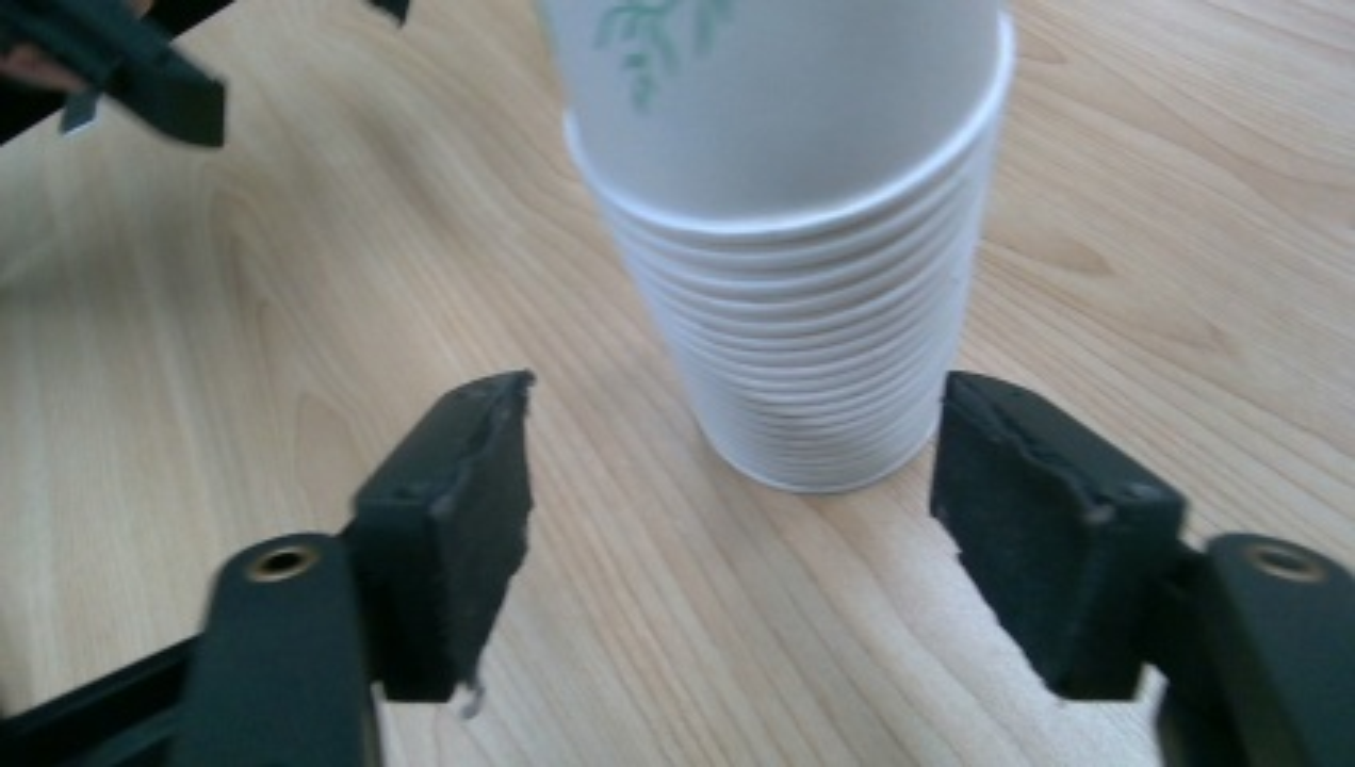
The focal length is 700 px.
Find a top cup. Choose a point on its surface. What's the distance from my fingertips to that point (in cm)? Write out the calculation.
Where the fingertips would meet: at (730, 436), depth ~ 11.2 cm
Top cup: at (758, 107), depth ~ 8.8 cm
Ahead = object depth - fingertip depth = 8.8 - 11.2 = -2.4 cm
Right of the fingertips ~ 0.2 cm
Down from the fingertips ~ -4.4 cm
Distance = sqrt(ahead**2 + right**2 + down**2) = sqrt((-2.4)**2 + 0.2**2 + (-4.4)**2) = 5.0 cm
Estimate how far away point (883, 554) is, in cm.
17.6
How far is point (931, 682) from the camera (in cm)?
15.9
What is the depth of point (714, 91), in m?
0.088
